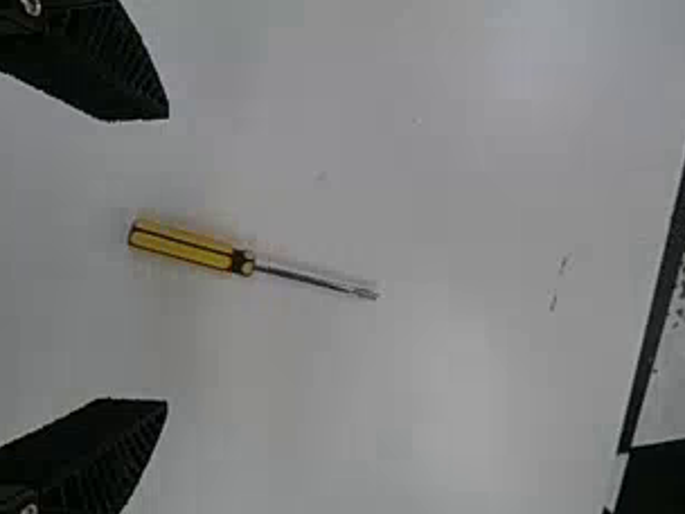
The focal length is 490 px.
### Could you estimate how far the yellow-handled screwdriver at (190, 246) is from the camera (inches)?
12.0 inches

### Could you estimate how far pixel (260, 19) is from the camera (inches)?
12.2 inches

### Could you estimate how far pixel (330, 82) is from the camera (inches)?
13.2 inches

### Could you estimate how far pixel (445, 16) is from the camera (inches)?
13.9 inches

### Could you estimate how far pixel (395, 397) is from the camera (inches)?
16.4 inches

### Could you estimate how far pixel (86, 98) is from the camera (inches)?
5.7 inches

### If I'm looking through this camera, how far away is pixel (291, 84) (inches)?
12.8 inches

